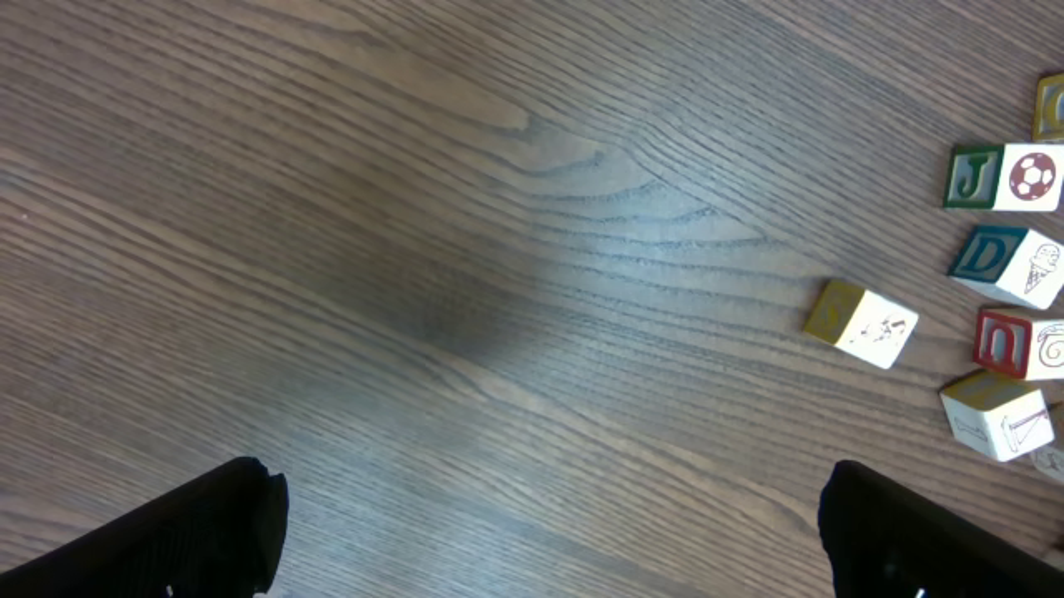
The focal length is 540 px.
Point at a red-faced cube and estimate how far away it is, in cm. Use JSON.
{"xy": [1018, 338], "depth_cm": 26.4}
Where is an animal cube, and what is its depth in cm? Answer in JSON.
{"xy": [858, 321], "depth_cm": 25.0}
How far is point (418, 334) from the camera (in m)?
0.271
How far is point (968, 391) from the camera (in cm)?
28.1
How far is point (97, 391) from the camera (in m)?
0.266
